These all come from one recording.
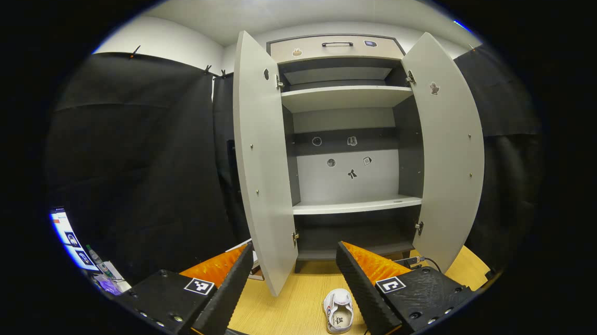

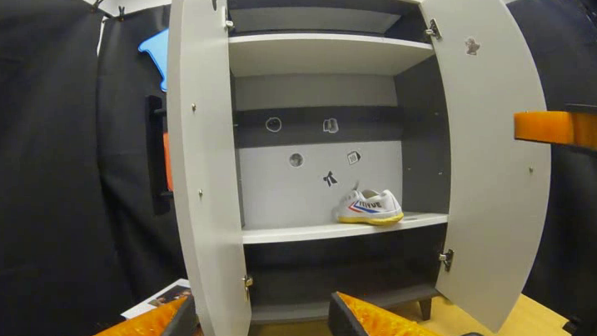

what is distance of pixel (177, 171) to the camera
Roughly 20.6 centimetres.
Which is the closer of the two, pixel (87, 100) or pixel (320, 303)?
Pixel (320, 303).
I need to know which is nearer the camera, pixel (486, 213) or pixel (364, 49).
Pixel (486, 213).
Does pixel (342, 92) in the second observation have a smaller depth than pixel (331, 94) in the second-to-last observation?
No.
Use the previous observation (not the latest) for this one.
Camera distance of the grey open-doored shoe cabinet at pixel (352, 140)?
Roughly 66.1 centimetres.
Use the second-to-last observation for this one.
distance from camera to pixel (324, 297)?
Roughly 36.8 centimetres.
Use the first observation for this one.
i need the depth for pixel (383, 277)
Roughly 7.5 centimetres.
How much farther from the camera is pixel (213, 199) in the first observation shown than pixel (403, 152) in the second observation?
19.5 centimetres.
